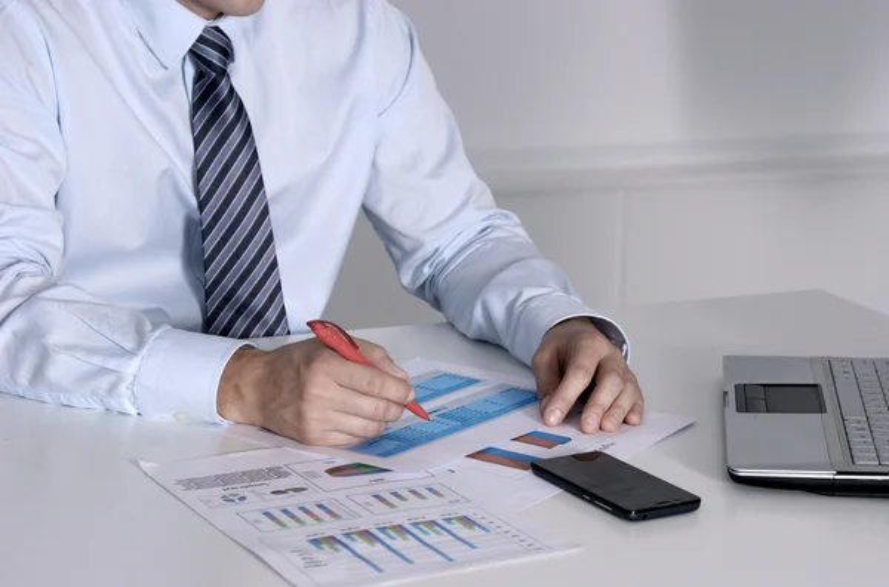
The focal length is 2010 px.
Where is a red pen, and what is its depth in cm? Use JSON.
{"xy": [351, 352], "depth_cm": 170.7}
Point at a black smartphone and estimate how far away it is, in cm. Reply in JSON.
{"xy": [615, 486], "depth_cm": 156.8}
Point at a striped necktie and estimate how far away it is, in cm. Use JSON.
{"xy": [233, 202], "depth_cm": 198.1}
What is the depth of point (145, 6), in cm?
198.0
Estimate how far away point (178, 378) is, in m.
1.720
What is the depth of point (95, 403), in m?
1.750
